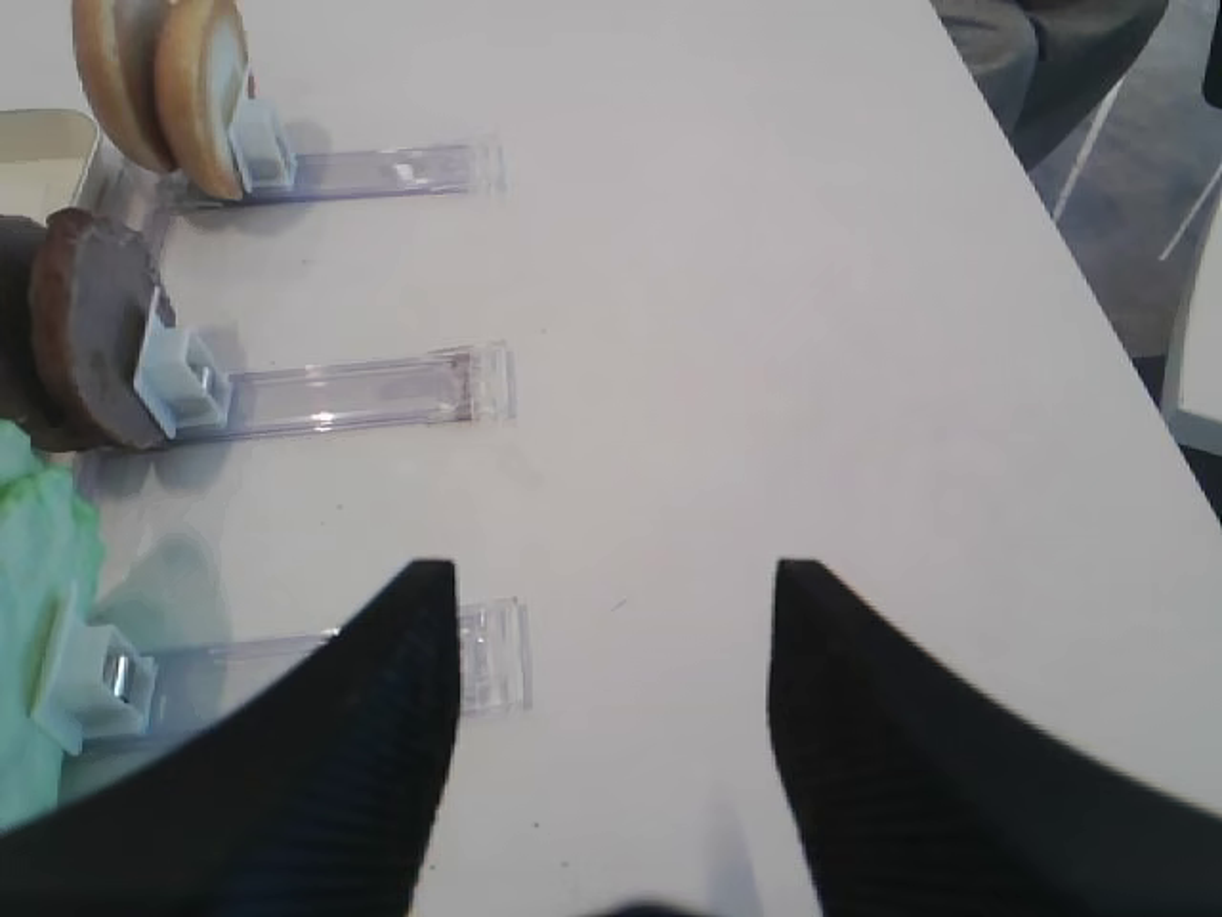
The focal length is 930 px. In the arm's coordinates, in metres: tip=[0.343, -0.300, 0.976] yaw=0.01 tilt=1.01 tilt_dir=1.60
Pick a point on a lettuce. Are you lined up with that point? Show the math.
Lettuce: pixel (39, 612)
Spot straight below the gripper: (624, 907)
Gap right in the picture ≈ -0.175 m
Gap up in the picture ≈ 0.071 m
Picture right, in the arm's axes = (cos(yaw), sin(yaw)) = (cos(0.01), sin(0.01)) = (1.000, 0.010)
Picture up, in the arm's axes = (-sin(yaw), cos(yaw)) = (-0.010, 1.000)
Move = gap right × picture right + gap up × picture up = -0.175 × (1.000, 0.010) + 0.071 × (-0.010, 1.000) = (-0.176, 0.069) m
Goal = tip + move = (0.343, -0.300) + (-0.176, 0.069) = (0.167, -0.231) m
Length of the move = √((-0.176)² + 0.069²) = 0.189 m
Lined up (within 0.02 m)? 0.189 ≥ 0.02, so no
